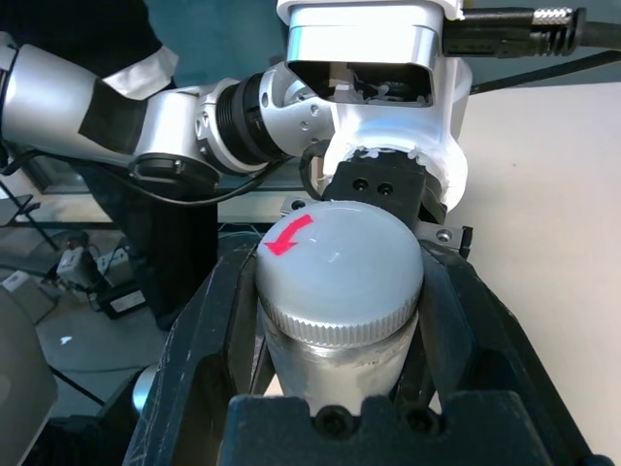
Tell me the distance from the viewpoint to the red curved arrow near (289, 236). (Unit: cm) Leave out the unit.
12.1
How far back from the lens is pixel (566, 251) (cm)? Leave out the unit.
36.0
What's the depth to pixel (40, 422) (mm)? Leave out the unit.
272
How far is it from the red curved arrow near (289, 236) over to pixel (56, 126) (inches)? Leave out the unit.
9.4
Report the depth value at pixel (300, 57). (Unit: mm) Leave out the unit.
136
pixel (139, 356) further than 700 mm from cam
yes
